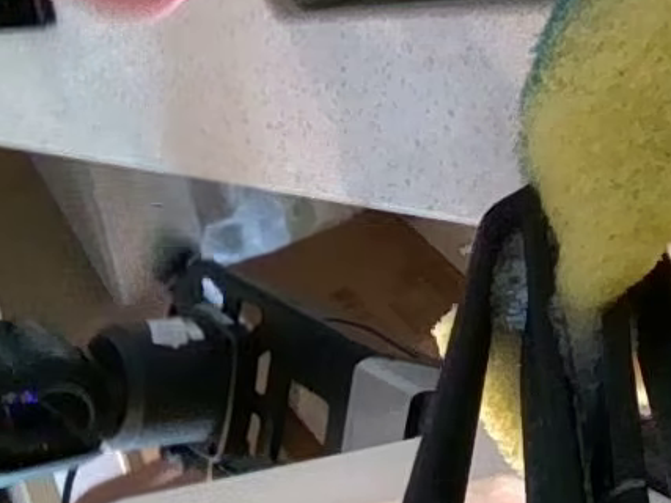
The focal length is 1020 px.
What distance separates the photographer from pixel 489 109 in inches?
17.43

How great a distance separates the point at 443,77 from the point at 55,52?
446 mm

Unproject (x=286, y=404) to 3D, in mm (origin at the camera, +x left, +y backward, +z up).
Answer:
(30, -686, -102)

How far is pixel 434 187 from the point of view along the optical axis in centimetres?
49.0

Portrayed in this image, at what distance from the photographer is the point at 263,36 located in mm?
573

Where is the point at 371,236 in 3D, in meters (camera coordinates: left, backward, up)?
(-0.075, -1.958, 0.030)

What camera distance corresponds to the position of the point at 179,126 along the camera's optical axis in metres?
0.68

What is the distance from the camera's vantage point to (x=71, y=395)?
0.65 m

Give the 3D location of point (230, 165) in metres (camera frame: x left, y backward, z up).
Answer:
(0.063, -0.643, 0.053)

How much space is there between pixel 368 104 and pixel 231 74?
12.7 centimetres

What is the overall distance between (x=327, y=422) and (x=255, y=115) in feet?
0.64

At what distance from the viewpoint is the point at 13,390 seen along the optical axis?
62.3cm

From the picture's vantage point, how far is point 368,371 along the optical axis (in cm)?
60.9

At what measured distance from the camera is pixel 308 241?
191.7cm

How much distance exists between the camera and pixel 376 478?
1.439ft
